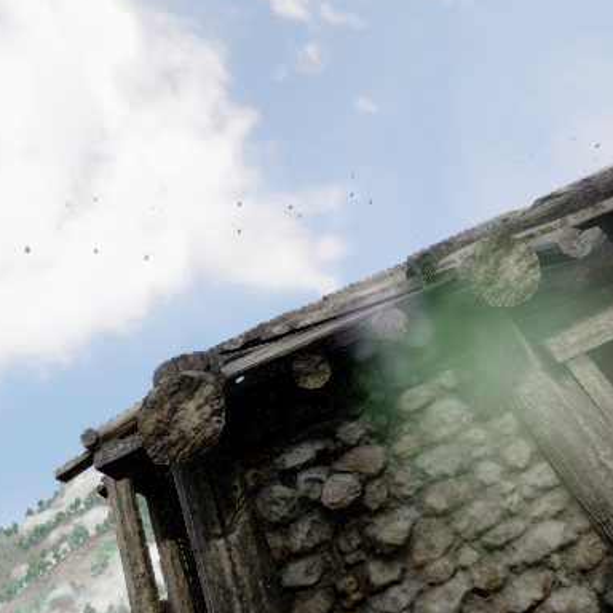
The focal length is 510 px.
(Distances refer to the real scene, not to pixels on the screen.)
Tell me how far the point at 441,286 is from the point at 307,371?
1.39 meters

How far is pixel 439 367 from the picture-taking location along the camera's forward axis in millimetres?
4236

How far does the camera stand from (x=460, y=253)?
411 cm

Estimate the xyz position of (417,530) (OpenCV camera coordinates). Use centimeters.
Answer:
(79, 157, 360)

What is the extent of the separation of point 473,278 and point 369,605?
2339mm

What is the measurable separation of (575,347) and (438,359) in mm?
1196

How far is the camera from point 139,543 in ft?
27.3

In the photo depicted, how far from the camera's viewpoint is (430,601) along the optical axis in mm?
3358

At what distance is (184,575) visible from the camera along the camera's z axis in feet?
33.3

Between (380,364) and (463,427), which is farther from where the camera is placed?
(380,364)

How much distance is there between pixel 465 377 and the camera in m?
4.18

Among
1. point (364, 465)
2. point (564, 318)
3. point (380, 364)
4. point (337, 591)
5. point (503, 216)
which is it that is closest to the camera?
point (337, 591)

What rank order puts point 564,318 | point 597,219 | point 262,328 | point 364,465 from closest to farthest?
1. point 364,465
2. point 564,318
3. point 597,219
4. point 262,328

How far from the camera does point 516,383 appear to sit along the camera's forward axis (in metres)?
3.99

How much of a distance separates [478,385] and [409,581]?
1.56 metres

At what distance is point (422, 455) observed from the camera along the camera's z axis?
3880 mm

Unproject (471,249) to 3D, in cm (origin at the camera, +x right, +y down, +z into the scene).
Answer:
(127, -44, 385)

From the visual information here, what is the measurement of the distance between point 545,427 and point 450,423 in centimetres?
69

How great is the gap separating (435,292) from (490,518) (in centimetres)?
184

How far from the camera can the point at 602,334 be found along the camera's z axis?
4348 mm

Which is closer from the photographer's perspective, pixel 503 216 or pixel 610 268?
pixel 610 268

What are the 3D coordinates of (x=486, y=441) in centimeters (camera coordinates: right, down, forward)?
(139, 103, 390)

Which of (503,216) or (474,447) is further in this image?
(503,216)
